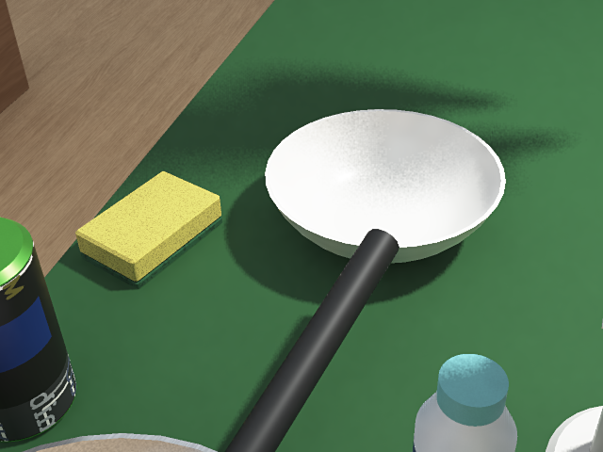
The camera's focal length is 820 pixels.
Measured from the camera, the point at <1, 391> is 44.1 cm away.
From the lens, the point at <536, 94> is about 76.1 cm away.
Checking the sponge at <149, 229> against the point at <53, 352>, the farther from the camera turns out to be the sponge at <149, 229>.
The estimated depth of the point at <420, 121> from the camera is 64.8 cm.
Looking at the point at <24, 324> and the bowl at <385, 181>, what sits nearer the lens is the point at <24, 324>.
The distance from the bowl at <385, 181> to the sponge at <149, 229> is 19.4 cm.
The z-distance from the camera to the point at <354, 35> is 86.9 cm.
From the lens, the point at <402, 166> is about 65.4 cm away.
